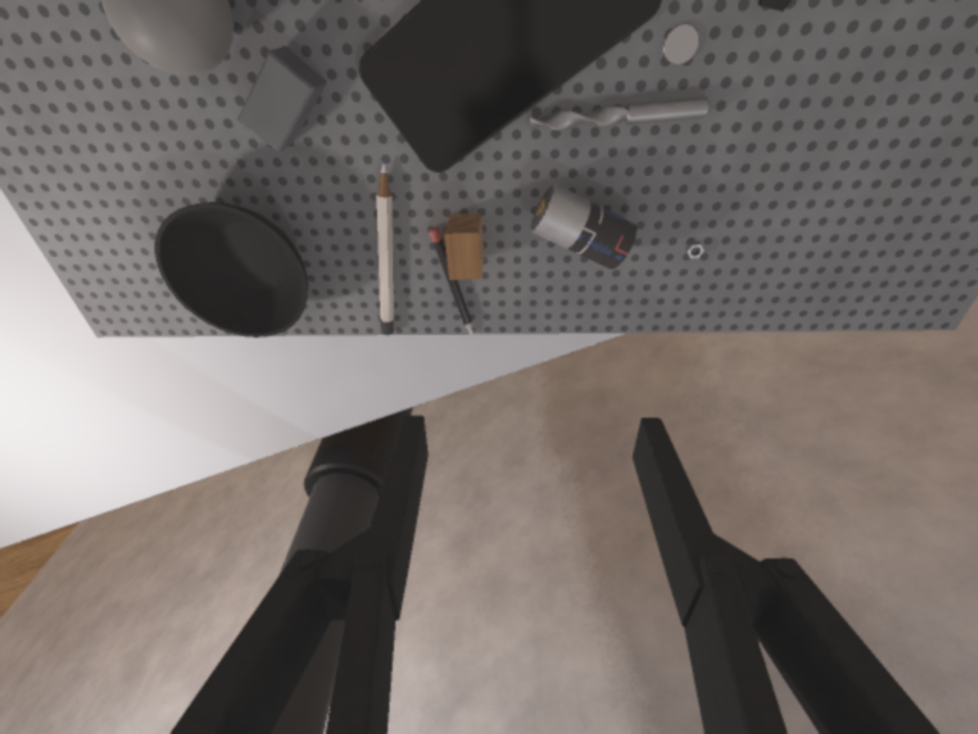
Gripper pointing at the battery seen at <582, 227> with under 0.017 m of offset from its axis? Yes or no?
no
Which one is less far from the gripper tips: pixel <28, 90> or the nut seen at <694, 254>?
the nut seen at <694, 254>
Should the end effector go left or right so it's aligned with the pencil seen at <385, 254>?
left
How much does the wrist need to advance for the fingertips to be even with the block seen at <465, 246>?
about 0.183 m
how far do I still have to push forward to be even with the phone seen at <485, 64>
about 0.204 m
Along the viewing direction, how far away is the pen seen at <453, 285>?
about 0.362 m
